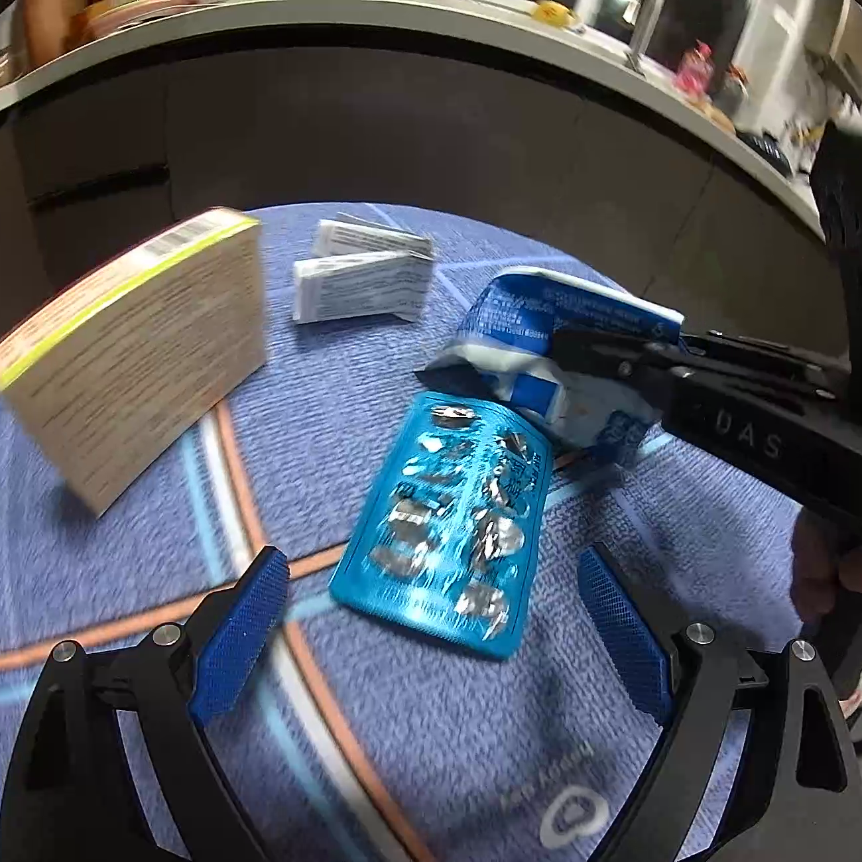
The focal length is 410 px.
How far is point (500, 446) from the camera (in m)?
0.153
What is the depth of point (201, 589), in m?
0.115
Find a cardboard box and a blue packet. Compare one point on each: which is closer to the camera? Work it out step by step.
Cardboard box: pixel (105, 375), depth: about 9.7 cm
Blue packet: pixel (440, 555), depth: about 12.7 cm
Depths: 9.7 < 12.7
Answer: cardboard box
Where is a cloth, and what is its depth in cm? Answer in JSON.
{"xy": [485, 752], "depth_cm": 10.3}
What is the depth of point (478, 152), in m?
0.540
